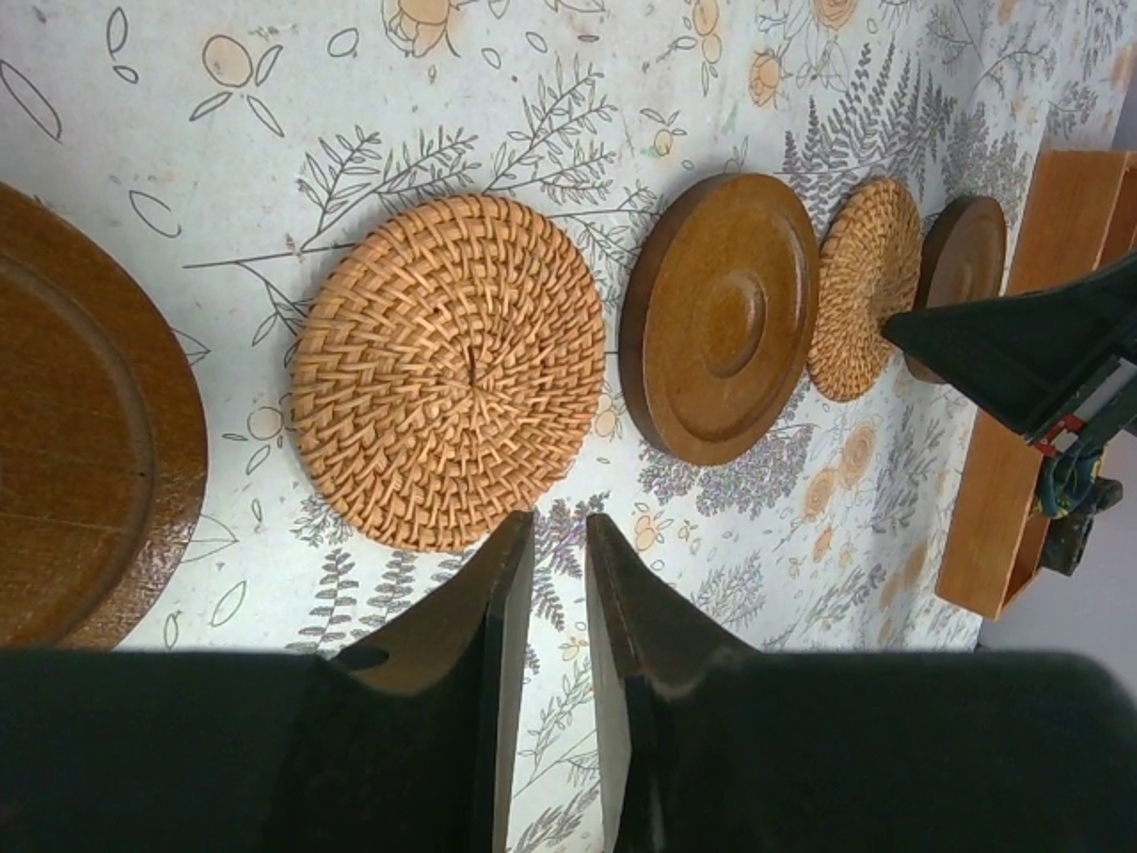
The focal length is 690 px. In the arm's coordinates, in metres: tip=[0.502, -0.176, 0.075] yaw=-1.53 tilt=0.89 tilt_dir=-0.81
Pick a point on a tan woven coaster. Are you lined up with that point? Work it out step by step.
Tan woven coaster: pixel (448, 372)
Where the gripper would land if lowered straight down: (421, 457)
Error right in the image ≈ 0.009 m
Error up in the image ≈ 0.022 m
Image right, in the arm's axes = (cos(yaw), sin(yaw)) = (cos(-1.53), sin(-1.53)) = (0.041, -0.999)
Image up, in the arm's axes = (-sin(yaw), cos(yaw)) = (0.999, 0.041)
Move = error right * image right + error up * image up = 0.009 * (0.041, -0.999) + 0.022 * (0.999, 0.041) = (0.022, -0.008) m
Target = tip + move = (0.502, -0.176) + (0.022, -0.008) = (0.524, -0.184) m
Length of the move = sqrt(0.022^2 + (-0.008)^2) = 0.023 m
Lined up (within 0.02 m)? 0.023 >= 0.02, so no
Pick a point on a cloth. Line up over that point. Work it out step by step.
Cloth: pixel (226, 143)
Where the gripper would land if lowered straight down: (421, 457)
Error right in the image ≈ -0.038 m
Error up in the image ≈ 0.077 m
Image right, in the arm's axes = (cos(yaw), sin(yaw)) = (cos(-1.53), sin(-1.53)) = (0.041, -0.999)
Image up, in the arm's axes = (-sin(yaw), cos(yaw)) = (0.999, 0.041)
Move = error right * image right + error up * image up = -0.038 * (0.041, -0.999) + 0.077 * (0.999, 0.041) = (0.075, 0.041) m
Target = tip + move = (0.502, -0.176) + (0.075, 0.041) = (0.577, -0.135) m
Length of the move = sqrt(0.075^2 + 0.041^2) = 0.085 m
Already lined up (within 0.02 m)? 0.085 >= 0.02, so no
